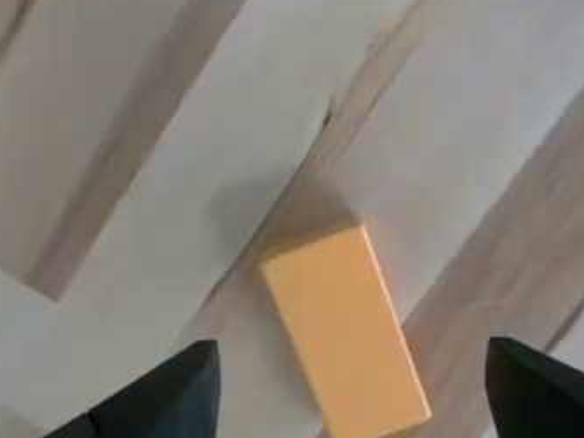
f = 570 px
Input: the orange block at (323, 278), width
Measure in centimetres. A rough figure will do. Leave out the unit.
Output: 3
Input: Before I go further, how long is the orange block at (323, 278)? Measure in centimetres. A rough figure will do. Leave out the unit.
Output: 6
